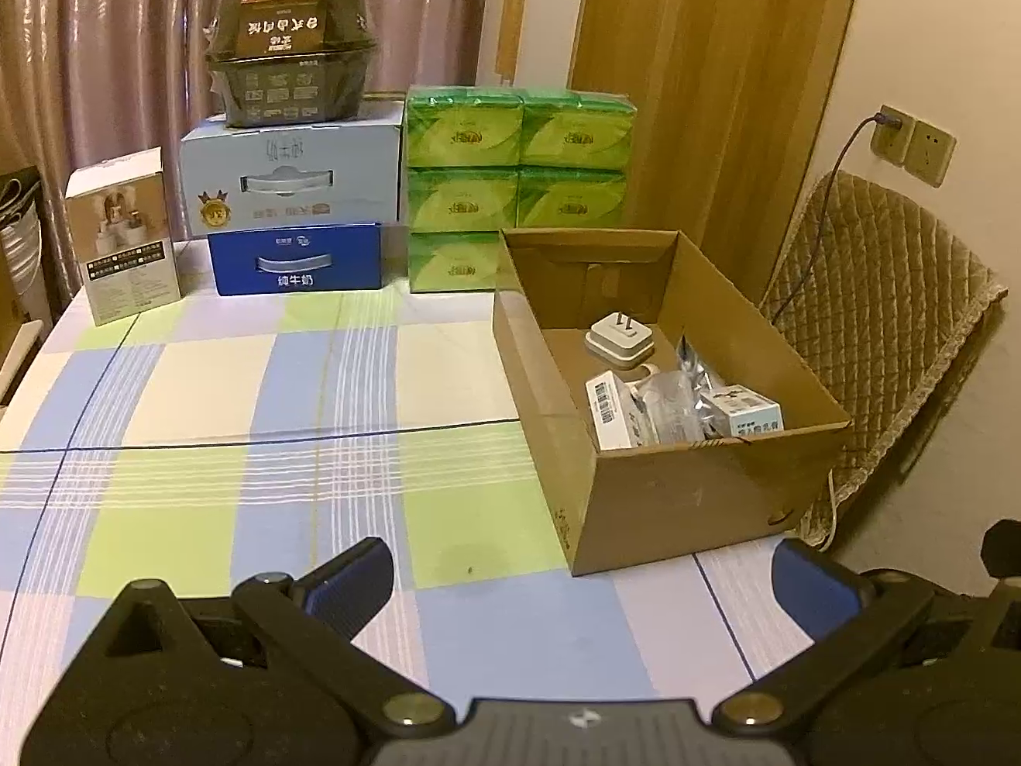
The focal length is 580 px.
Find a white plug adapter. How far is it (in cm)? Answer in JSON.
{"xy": [620, 339], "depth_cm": 62.8}
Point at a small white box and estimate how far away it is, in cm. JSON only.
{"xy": [741, 413], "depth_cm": 39.9}
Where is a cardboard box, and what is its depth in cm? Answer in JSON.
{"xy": [620, 508], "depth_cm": 38.0}
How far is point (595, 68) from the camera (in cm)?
76.5
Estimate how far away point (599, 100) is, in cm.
60.8
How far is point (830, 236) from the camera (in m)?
0.903
